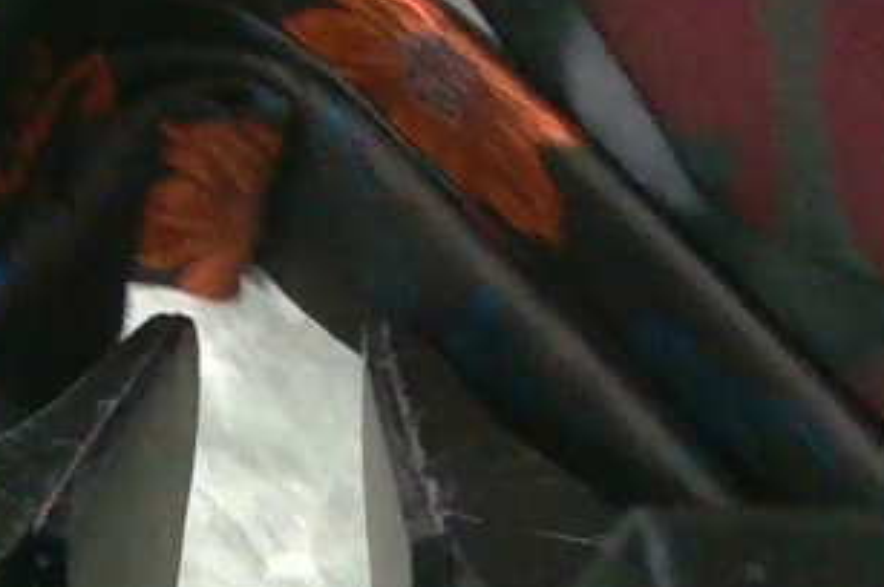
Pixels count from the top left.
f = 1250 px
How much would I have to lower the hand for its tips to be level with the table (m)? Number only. 0.016
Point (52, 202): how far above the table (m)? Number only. 0.039
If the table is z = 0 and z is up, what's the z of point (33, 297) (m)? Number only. 0.046
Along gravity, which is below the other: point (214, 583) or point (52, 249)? point (214, 583)
